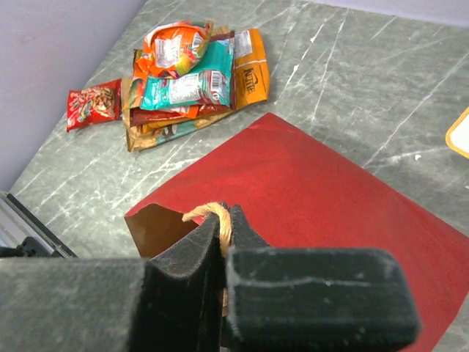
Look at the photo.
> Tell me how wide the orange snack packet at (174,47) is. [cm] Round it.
Approximately 10 cm.
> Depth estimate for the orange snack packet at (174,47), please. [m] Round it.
Roughly 0.49 m.
